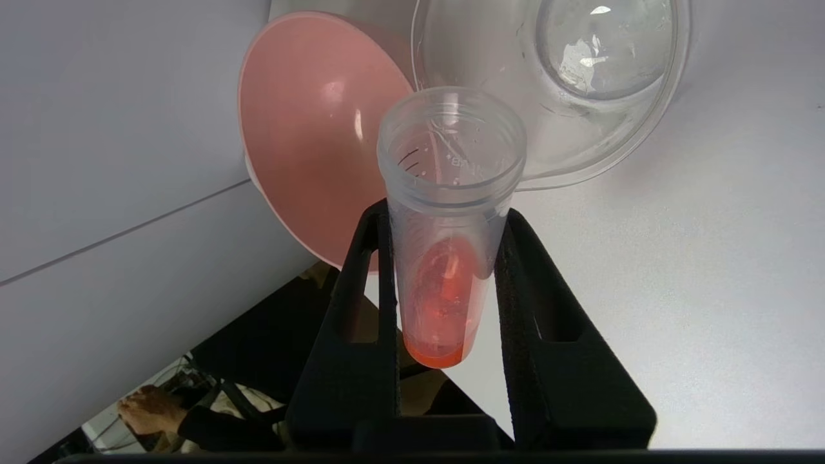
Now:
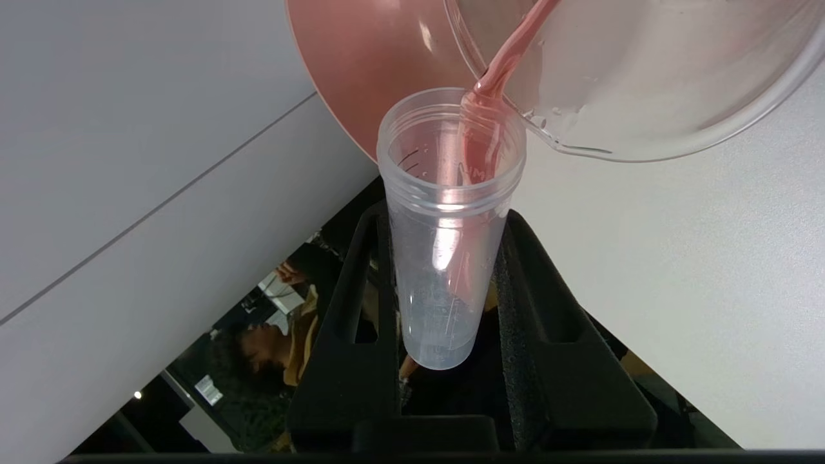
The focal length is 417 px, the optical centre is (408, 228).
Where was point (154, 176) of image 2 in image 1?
[29, 237]
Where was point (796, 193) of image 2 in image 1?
[657, 275]
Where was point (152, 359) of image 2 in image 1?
out of view
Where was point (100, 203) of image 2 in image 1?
out of view
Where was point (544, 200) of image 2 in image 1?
hidden
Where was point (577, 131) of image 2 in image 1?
hidden
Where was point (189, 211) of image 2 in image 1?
[56, 290]
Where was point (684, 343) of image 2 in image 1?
hidden
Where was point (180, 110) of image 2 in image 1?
[89, 169]
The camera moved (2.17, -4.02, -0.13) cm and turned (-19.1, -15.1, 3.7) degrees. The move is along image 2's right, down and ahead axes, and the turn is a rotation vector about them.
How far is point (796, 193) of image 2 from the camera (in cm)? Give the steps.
Same point in image 1: (657, 275)
Lens distortion: small
With the camera's turn undone = (657, 275) rotated by (19.1, 15.1, -3.7) degrees = (849, 103)
Parallax in y = 103 - 193 = -90 px
Pixels from centre = 103 - 228 = -125 px
Depth = (focal length · move down - pixels from centre · move ahead) / parallax = (417 · (-4.02) - (-125) · (-0.13)) / (-90) = (-1676.34 - 16.25) / (-90) = -1692.59 / (-90) = 18.8 cm
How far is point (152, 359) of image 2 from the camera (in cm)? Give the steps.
Same point in image 1: out of view, so can't triangulate
Estimated depth ≈ 54.5 cm
